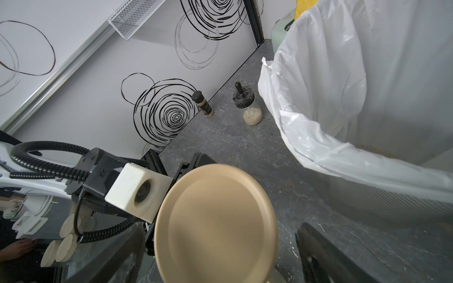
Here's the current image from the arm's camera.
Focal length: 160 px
1. Say the move that gets the fingers lined up with the lid near <216, 234>. Use a full sentence.
In the plane normal to the approach direction, the tool must move to align with the lid near <216, 234> by 0.4 cm left and 0.2 cm down.
2. What's the camera's distance to the lid near <216, 234>? Use a full sentence.
The depth of the lid near <216, 234> is 9.5 cm.
